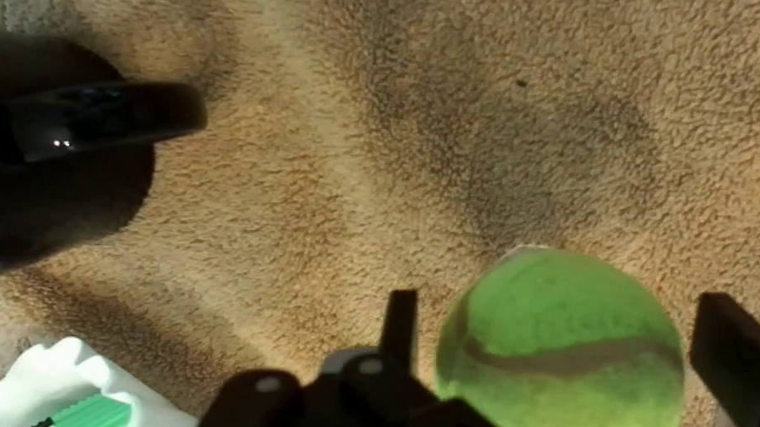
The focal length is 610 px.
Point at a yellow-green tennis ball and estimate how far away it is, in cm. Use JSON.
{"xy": [559, 353], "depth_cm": 13.7}
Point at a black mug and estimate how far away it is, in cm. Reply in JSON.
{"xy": [31, 130], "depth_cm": 16.3}
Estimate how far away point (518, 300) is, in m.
0.145
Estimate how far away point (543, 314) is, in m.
0.142
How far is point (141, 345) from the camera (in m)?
0.253
